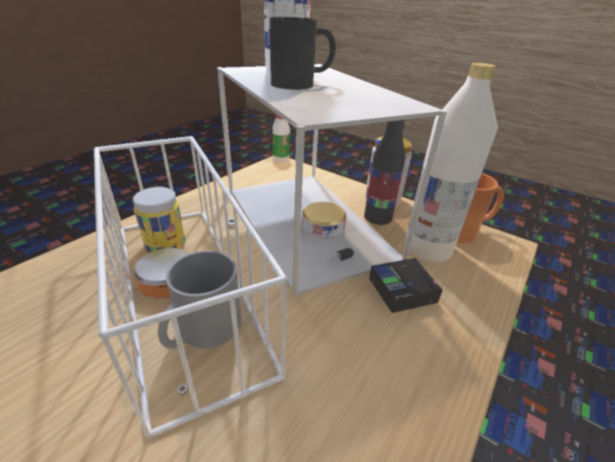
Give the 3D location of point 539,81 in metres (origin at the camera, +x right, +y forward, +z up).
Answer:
(1.520, 2.240, 0.979)

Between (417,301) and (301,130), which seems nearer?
(301,130)

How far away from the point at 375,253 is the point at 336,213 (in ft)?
0.35

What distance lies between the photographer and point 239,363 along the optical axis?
351mm

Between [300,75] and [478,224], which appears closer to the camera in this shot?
[300,75]

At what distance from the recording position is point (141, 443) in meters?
0.34

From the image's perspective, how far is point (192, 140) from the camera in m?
0.60

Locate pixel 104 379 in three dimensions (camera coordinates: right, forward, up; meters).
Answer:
(-0.237, 0.398, -0.173)

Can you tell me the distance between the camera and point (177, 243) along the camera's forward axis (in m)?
0.59

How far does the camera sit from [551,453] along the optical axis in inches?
38.64

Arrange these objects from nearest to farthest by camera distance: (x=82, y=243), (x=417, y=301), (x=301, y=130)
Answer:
(x=301, y=130), (x=417, y=301), (x=82, y=243)

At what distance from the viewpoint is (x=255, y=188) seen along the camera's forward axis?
793 mm

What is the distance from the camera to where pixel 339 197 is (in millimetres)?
785

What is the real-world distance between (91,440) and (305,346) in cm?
24.5

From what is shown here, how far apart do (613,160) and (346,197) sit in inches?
93.86

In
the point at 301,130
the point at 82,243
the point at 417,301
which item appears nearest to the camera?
the point at 301,130

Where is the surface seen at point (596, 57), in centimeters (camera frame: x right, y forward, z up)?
(172.1, 203.8, 103.4)

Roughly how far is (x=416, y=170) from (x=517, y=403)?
1.80 metres

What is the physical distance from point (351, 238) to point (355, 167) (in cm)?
201.3

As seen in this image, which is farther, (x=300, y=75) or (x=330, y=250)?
(x=330, y=250)

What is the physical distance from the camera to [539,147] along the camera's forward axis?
2.40 m

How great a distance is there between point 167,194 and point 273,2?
35.0 centimetres

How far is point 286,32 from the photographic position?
0.48m
